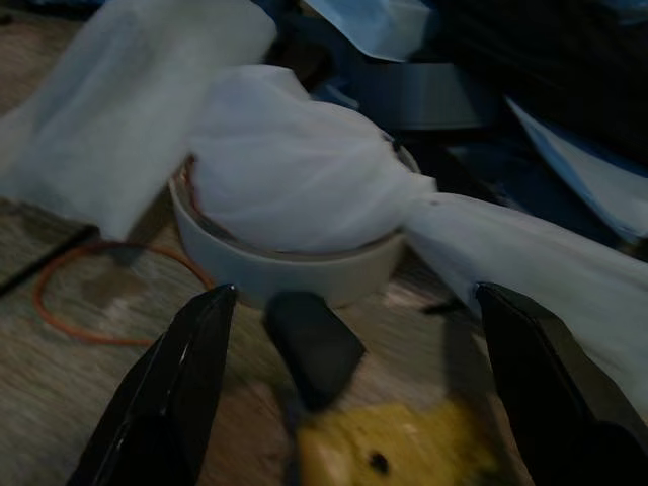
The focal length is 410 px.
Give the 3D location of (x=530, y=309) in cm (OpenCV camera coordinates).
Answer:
(4.4, 1.4, 8.7)

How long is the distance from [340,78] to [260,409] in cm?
13.4

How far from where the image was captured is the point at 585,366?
2.81 inches

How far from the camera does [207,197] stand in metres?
0.114

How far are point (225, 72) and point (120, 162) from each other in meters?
0.041

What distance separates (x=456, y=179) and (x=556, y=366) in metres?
0.085

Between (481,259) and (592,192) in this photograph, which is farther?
(592,192)

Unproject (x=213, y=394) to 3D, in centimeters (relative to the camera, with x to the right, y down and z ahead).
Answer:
(-2.4, 3.3, 8.9)

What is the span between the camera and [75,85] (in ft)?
0.381

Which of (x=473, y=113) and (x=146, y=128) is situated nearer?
(x=146, y=128)

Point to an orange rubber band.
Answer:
(101,294)

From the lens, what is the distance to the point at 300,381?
9.3 cm

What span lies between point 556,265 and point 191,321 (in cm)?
8.8

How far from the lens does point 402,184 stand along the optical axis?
0.346ft

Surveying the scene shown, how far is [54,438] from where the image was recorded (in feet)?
0.300

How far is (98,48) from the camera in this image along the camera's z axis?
11.7cm

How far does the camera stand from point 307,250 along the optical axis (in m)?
0.110

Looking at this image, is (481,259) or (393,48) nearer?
(481,259)

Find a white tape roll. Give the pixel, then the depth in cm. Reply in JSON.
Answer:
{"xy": [295, 264], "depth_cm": 10.6}

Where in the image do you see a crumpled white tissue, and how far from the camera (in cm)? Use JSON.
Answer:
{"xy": [295, 172], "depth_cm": 10.9}
